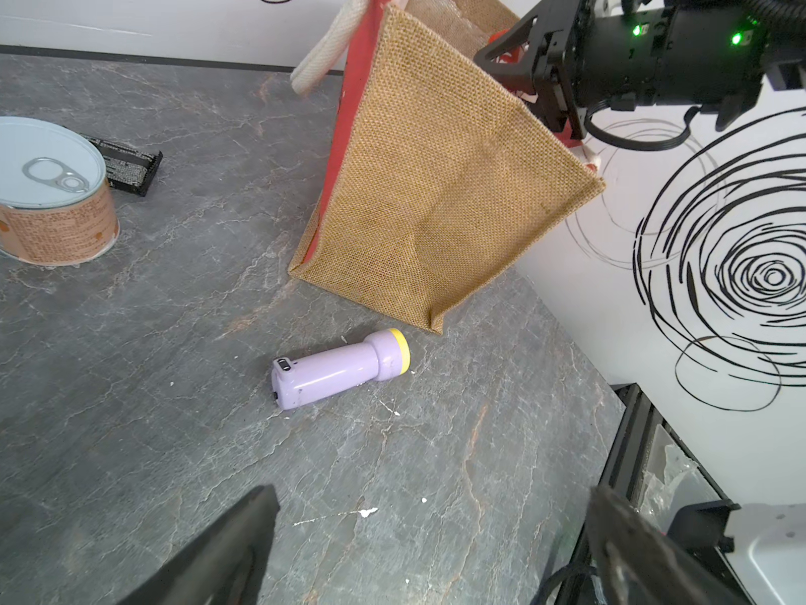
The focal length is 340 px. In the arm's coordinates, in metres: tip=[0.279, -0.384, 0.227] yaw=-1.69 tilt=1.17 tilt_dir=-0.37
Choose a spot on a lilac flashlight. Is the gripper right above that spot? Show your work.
Lilac flashlight: pixel (309, 379)
Where the gripper would land: (285, 543)
Offset right in the image ≈ -0.012 m, ignoring height (the point only appears right of the landing spot because of the viewpoint)
Offset up in the image ≈ 0.104 m
Image right, in the arm's axes = (cos(yaw), sin(yaw)) = (cos(-1.69), sin(-1.69)) = (-0.119, -0.993)
Image up, in the arm's axes = (-sin(yaw), cos(yaw)) = (0.993, -0.119)
Move = offset right × image right + offset up × image up = -0.012 × (-0.119, -0.993) + 0.104 × (0.993, -0.119) = (0.105, 0.000) m
Target = tip + move = (0.279, -0.384) + (0.105, 0.000) = (0.384, -0.384) m
Distance to move = √(0.105² + 0.000²) = 0.105 m
Lined up (within 0.02 m)? 0.105 ≥ 0.02, so no
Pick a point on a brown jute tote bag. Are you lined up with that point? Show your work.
Brown jute tote bag: pixel (453, 179)
Where the gripper would land: (285, 543)
Offset right in the image ≈ 0.050 m
Offset up in the image ≈ 0.237 m
Image right, in the arm's axes = (cos(yaw), sin(yaw)) = (cos(-1.69), sin(-1.69)) = (-0.119, -0.993)
Image up, in the arm's axes = (-sin(yaw), cos(yaw)) = (0.993, -0.119)
Move = offset right × image right + offset up × image up = 0.050 × (-0.119, -0.993) + 0.237 × (0.993, -0.119) = (0.229, -0.078) m
Target = tip + move = (0.279, -0.384) + (0.229, -0.078) = (0.508, -0.462) m
Distance to move = √(0.229² + (-0.078)²) = 0.242 m
Lined up (within 0.02 m)? 0.242 ≥ 0.02, so no
